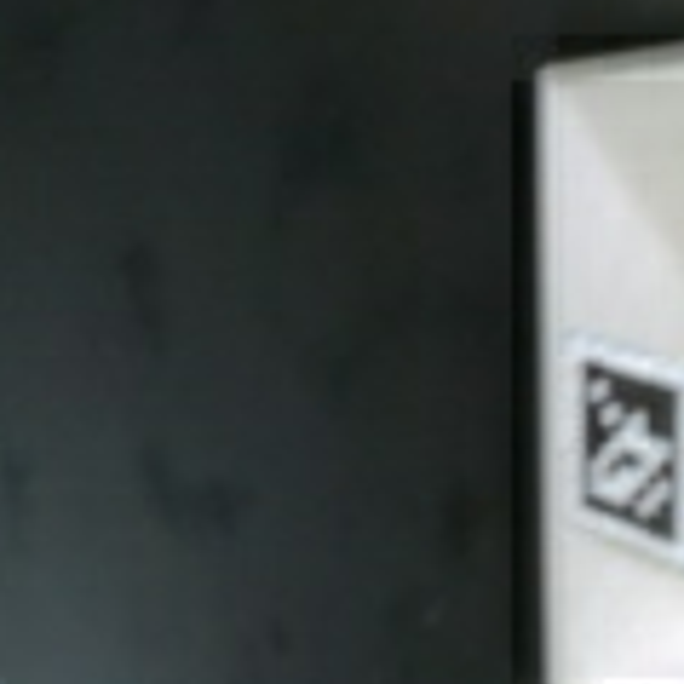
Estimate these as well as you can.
depth to the spot at pixel <175, 548> ... 20.5 cm
true distance the spot at pixel <410, 600> to the spot at pixel <456, 353> ... 3.6 cm
direct distance the spot at pixel <175, 548>–the spot at pixel <606, 416> ... 9.6 cm
viewer distance to the spot at pixel <313, 554> ... 20.8 cm
viewer distance to the spot at pixel <525, 594> ... 21.4 cm
foreground pick, the spot at pixel <681, 301> vs the spot at pixel <410, 600> ... The spot at pixel <681, 301>
